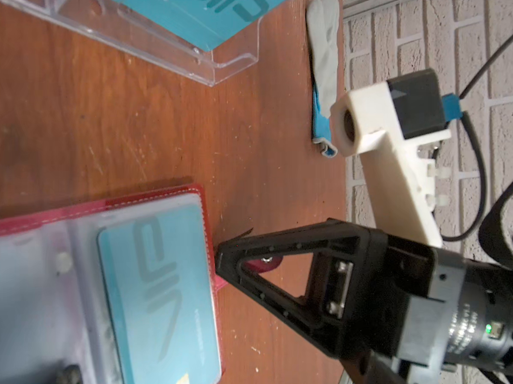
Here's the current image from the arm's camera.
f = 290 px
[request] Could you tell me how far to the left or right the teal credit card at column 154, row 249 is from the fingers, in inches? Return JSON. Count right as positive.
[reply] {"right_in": -1.1}
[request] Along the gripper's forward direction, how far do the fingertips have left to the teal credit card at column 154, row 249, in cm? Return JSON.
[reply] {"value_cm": 3.7}
